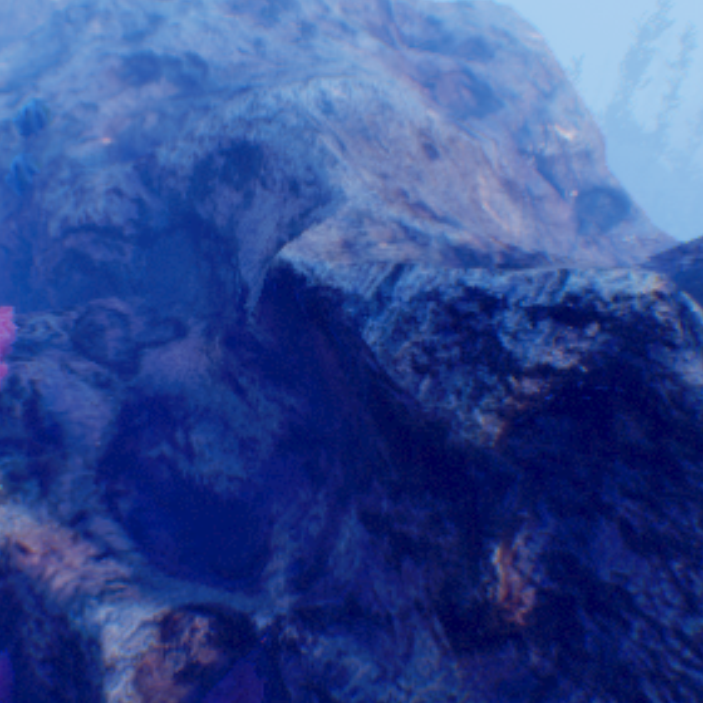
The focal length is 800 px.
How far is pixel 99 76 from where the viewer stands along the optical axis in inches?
382

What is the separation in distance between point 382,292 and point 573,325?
3.75 feet

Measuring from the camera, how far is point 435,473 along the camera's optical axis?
481 centimetres

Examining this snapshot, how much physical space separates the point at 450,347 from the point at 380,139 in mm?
3241

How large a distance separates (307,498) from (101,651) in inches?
66.0

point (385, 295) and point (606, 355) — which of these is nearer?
point (606, 355)

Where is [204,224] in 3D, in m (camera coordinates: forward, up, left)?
(7.26, 1.18, 1.38)

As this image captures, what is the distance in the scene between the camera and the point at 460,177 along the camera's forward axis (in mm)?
7576

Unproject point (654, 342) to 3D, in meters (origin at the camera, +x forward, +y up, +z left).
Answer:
(4.24, 0.05, -1.50)

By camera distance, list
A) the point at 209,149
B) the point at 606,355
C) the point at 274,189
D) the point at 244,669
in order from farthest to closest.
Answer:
the point at 209,149
the point at 274,189
the point at 244,669
the point at 606,355

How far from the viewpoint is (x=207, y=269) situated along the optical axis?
7196 mm

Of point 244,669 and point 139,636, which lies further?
point 244,669

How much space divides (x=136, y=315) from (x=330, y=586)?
132 inches

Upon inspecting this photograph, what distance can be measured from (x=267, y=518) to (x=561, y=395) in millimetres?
2387

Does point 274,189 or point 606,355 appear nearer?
point 606,355

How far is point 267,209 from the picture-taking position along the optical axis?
6645 millimetres

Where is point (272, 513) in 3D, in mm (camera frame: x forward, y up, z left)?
(5718, -1139, 586)

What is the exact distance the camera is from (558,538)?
178 inches

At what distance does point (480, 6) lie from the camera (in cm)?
1216

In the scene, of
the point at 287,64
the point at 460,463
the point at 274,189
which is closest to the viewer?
the point at 460,463

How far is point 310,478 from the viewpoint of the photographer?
225 inches

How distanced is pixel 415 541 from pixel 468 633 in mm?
590

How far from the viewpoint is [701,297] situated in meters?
6.10
